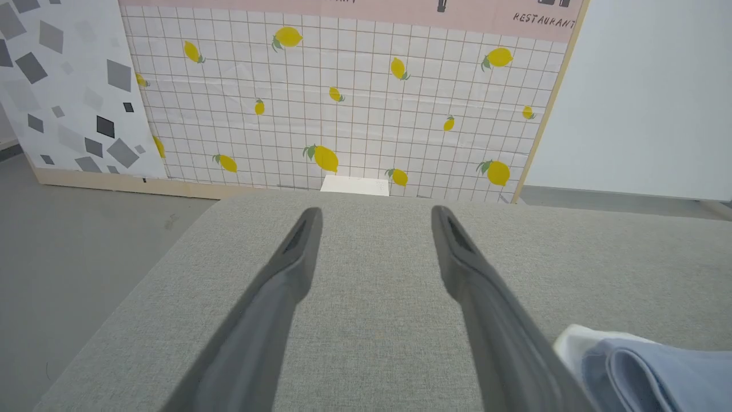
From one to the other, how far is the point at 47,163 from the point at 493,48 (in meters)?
1.462

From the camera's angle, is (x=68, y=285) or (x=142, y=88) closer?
(x=68, y=285)

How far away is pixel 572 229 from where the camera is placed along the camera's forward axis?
0.385m

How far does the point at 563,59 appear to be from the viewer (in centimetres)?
72.3

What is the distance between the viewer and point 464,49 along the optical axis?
28.48 inches

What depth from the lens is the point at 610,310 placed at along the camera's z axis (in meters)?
0.259

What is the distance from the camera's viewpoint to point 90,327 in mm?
556

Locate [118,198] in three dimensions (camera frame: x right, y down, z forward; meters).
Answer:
(-0.855, 0.009, 0.954)

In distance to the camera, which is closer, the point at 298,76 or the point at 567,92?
the point at 298,76

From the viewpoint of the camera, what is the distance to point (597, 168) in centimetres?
104.5

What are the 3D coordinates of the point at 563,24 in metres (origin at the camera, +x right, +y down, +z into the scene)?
(0.500, -0.432, 0.685)

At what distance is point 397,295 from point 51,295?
841 mm

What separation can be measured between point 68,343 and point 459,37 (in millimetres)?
1099

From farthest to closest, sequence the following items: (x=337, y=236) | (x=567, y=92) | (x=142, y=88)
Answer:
(x=567, y=92)
(x=142, y=88)
(x=337, y=236)

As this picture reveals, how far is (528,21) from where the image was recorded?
687mm

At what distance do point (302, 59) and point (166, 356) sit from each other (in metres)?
0.721

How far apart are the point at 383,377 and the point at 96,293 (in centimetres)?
77.1

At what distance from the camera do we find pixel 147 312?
0.251 m

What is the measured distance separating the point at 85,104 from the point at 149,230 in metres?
0.425

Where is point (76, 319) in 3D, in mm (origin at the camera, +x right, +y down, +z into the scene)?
(-615, 264, 568)

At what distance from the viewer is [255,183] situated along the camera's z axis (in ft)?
3.062

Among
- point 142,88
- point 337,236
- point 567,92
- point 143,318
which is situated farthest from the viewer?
point 567,92
